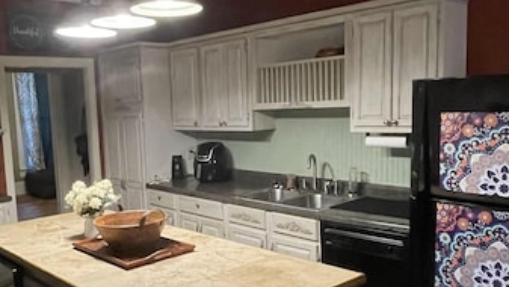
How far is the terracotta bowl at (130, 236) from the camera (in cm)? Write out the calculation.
Edge pixels: (95, 225), (164, 225)
True size ~ 31.3 cm
Size in the image = 164 - 95 = 69 px
Focal length ~ 530 px
Depth = focal length * true size / size in the image = 530 * 31.3 / 69 = 240.4 cm
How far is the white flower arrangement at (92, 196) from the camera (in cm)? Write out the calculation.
Edge pixels: (64, 198), (120, 198)
True size ~ 28.5 cm
Size in the image = 120 - 64 = 56 px
Depth = focal length * true size / size in the image = 530 * 28.5 / 56 = 269.7 cm
